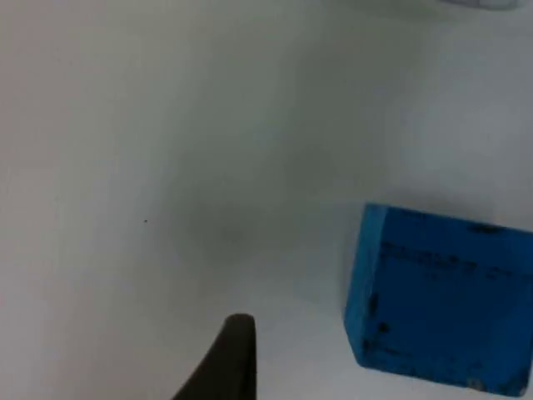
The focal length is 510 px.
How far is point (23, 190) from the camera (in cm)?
21.2
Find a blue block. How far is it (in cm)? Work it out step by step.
Pixel: (439, 307)
Opposite edges: (430, 380), (460, 220)
Size in pixels = sqrt((460 - 430)**2 + (380 - 220)**2) = 163 px
Real size ~ 4.7 cm
Distance from the camera = focal length * real size / size in pixels = 510 * 4.7 / 163 = 14.7 cm
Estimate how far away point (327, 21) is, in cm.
20.0
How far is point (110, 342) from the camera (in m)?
0.212
